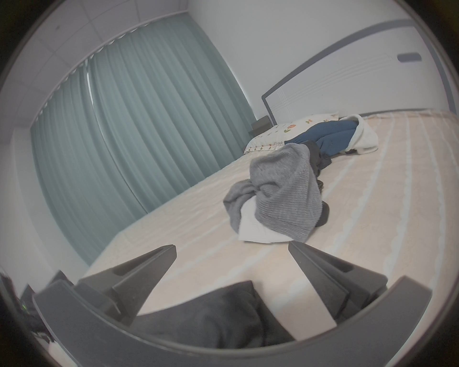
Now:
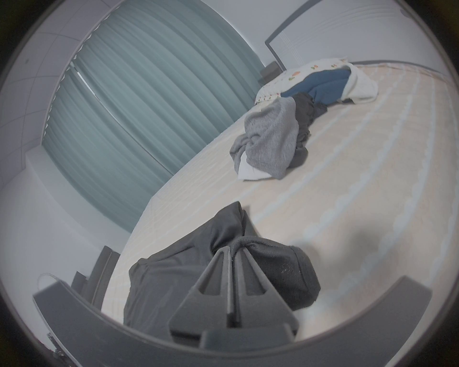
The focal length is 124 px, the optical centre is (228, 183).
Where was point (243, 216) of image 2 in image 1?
[257, 302]
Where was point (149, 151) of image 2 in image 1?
[128, 181]
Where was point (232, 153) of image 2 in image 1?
[226, 201]
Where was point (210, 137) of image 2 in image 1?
[195, 180]
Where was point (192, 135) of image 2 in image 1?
[176, 174]
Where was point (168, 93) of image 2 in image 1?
[162, 126]
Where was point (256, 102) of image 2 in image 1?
[246, 152]
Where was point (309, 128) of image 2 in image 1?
[320, 180]
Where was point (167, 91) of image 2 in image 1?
[162, 124]
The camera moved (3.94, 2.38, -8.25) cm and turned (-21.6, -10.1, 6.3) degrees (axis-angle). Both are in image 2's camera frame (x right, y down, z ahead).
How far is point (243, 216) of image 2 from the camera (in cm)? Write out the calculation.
In image 1: (257, 302)
Lens distortion: too large to triangulate
Depth by eye ≈ 21.4 cm
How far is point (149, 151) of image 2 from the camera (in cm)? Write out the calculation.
In image 1: (128, 181)
Lens distortion: too large to triangulate
Depth by eye ≈ 132.8 cm
